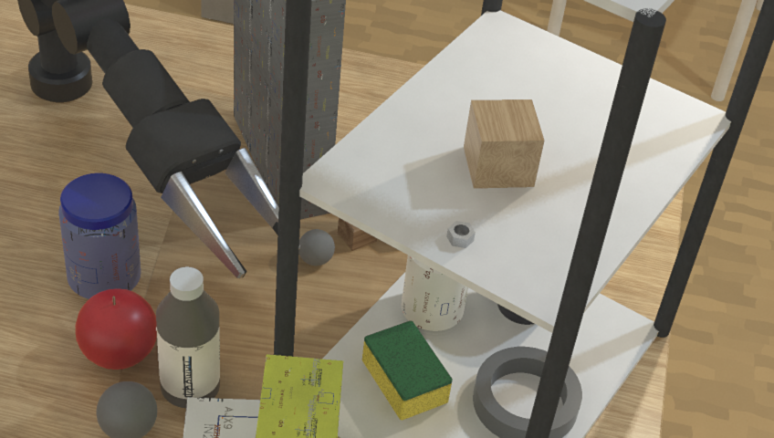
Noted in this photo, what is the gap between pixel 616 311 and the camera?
142.3cm

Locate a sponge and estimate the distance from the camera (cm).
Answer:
[406,370], 129.4 cm

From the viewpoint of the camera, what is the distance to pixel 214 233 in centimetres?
128.1

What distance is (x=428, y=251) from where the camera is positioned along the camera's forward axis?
105.5 centimetres

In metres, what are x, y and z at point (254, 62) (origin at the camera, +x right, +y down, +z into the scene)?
(-0.146, -0.172, 1.459)

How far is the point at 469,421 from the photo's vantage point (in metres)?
1.303

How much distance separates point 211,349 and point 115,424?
0.365ft

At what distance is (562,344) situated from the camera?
39.42 inches

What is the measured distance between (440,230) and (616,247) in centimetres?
14.4

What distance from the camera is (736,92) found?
118.4cm

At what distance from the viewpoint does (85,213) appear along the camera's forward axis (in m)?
1.307

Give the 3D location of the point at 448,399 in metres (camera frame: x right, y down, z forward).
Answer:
(0.061, 0.178, 1.311)

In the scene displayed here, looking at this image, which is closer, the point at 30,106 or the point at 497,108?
the point at 497,108

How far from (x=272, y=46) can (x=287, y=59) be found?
382 millimetres

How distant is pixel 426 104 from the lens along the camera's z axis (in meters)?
1.185

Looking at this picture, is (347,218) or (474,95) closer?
(347,218)

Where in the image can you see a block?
[503, 143]

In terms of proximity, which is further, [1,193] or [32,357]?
[1,193]

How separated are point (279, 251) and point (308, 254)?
27.7cm
